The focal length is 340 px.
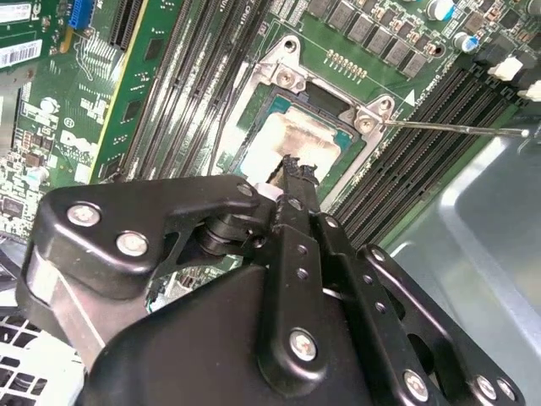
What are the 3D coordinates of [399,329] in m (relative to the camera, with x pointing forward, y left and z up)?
(0.080, -0.031, -0.031)

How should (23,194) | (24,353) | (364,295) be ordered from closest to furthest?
(364,295) → (23,194) → (24,353)

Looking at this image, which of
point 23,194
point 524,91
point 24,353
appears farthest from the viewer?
point 24,353

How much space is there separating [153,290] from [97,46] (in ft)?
0.53

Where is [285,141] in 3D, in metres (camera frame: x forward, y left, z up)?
(0.170, -0.008, 0.030)

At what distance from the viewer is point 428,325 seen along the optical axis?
0.324 feet

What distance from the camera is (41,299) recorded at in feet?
0.23

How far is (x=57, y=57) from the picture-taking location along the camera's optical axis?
0.511 ft

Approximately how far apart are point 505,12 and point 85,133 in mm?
209

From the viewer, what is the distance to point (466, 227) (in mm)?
176

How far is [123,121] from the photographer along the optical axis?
0.15 meters

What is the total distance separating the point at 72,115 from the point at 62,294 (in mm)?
137

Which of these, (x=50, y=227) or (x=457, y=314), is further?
(x=457, y=314)

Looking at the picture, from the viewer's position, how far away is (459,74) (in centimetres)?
15.6

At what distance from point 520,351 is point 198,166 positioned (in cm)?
16.7

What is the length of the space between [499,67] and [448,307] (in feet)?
0.37

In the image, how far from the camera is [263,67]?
0.517 feet

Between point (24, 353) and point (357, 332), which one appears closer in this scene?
point (357, 332)

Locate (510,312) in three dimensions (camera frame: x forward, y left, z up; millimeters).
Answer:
(137, -100, -46)

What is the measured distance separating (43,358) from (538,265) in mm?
299

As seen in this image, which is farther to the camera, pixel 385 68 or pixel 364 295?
pixel 385 68

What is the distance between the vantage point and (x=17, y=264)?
9.03 inches

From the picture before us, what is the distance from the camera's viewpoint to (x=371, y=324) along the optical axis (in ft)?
0.25
